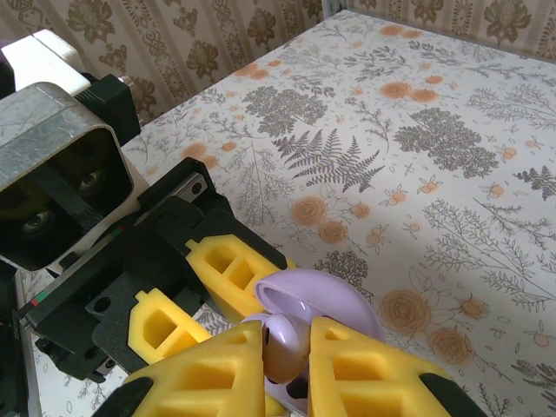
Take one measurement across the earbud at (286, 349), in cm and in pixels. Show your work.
Real size ≈ 1.6 cm
Edge pixels: (286, 314), (286, 382)
Apparent size = 382 - 314 = 68 px
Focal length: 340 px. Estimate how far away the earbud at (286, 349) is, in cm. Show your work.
Distance from the camera = focal length × real size / apparent size = 340 × 1.6 / 68 = 8.0 cm
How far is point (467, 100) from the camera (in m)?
0.435
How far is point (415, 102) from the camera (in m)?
0.455
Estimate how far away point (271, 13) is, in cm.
68.3
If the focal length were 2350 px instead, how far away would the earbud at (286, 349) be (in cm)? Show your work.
Distance from the camera = focal length × real size / apparent size = 2350 × 1.6 / 68 = 55.3 cm
